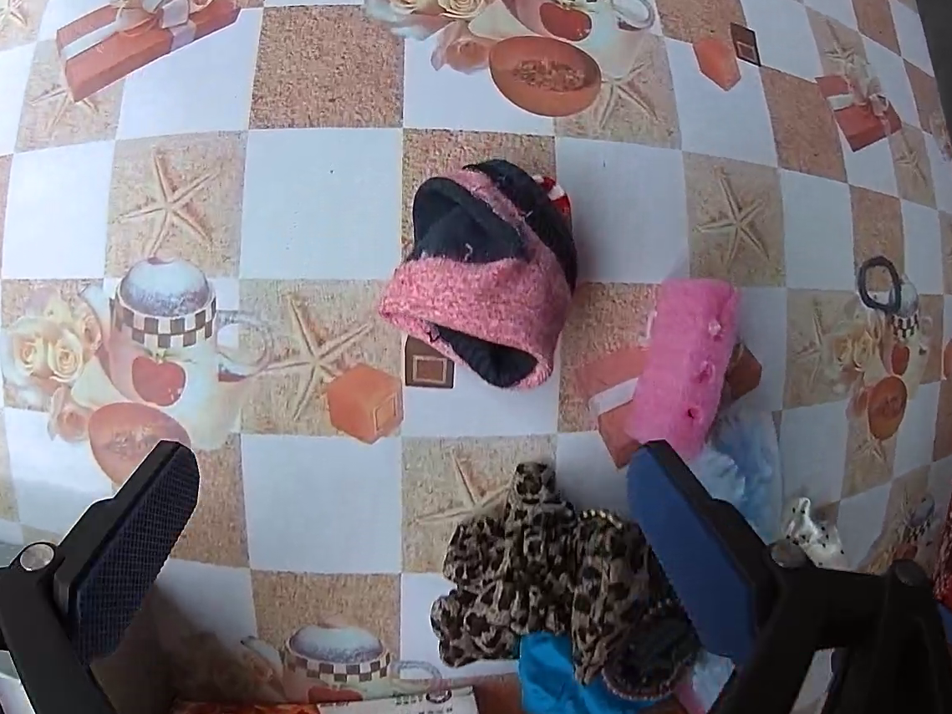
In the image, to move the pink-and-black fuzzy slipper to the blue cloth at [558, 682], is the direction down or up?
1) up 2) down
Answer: 2
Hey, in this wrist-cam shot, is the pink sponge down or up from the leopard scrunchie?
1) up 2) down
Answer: 1
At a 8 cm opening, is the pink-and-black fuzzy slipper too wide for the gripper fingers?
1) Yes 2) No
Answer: 2
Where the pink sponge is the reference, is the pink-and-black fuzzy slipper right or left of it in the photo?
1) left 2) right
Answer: 1
